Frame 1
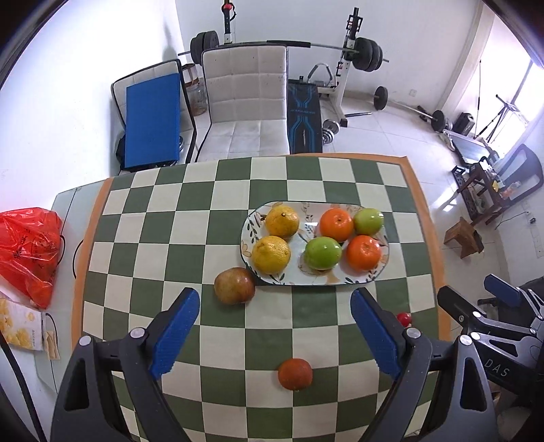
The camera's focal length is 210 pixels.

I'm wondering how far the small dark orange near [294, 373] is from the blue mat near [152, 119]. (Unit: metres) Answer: 1.039
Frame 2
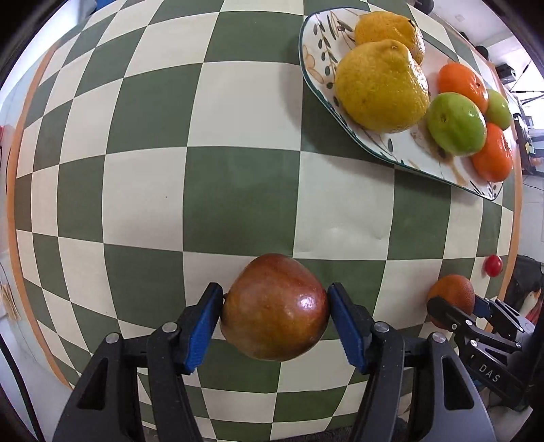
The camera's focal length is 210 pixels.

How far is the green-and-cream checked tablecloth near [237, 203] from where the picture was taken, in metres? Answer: 0.137
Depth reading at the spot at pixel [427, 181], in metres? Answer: 0.145
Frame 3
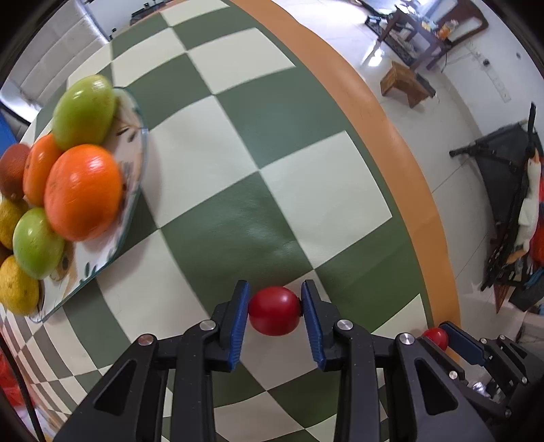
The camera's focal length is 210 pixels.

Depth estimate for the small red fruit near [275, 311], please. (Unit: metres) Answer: 0.110
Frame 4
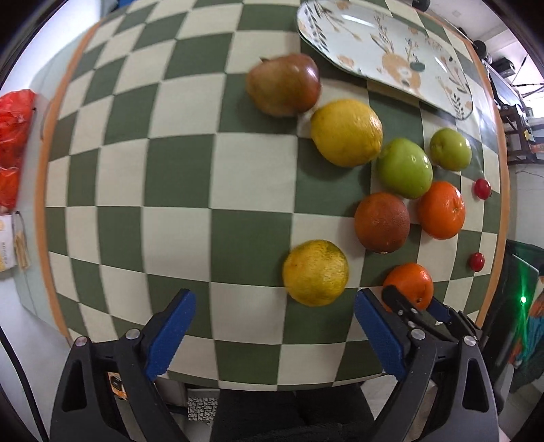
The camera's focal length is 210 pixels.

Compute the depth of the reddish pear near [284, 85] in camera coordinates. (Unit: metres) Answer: 0.142
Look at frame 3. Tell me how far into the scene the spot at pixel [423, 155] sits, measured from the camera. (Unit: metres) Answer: 0.931
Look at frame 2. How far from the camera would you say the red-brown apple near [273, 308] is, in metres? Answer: 0.085
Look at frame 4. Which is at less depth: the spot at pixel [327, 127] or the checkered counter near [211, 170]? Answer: spot at pixel [327, 127]
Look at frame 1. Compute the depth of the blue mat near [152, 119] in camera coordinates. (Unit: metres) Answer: 0.730
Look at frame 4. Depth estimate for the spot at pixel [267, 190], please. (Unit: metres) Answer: 0.203
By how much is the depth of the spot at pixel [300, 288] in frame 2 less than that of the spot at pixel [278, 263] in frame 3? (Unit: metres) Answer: 0.051
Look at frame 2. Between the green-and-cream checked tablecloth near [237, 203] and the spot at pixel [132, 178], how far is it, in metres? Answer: 0.086
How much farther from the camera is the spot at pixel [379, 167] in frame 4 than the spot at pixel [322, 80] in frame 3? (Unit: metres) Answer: 0.033
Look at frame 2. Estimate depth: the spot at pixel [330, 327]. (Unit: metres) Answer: 0.157
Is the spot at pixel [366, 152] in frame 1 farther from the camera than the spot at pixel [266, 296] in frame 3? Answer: Yep.
